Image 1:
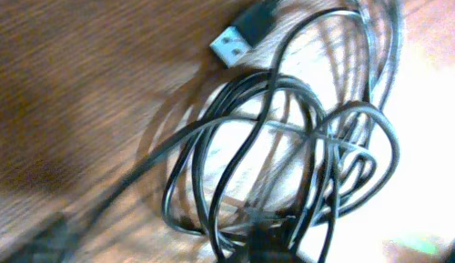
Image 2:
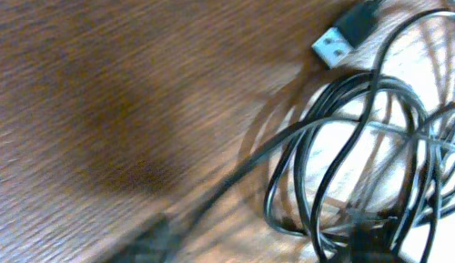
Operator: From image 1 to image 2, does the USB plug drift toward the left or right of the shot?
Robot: right
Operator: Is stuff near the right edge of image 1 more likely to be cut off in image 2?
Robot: yes
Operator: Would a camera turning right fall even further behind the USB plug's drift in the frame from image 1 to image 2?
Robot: no
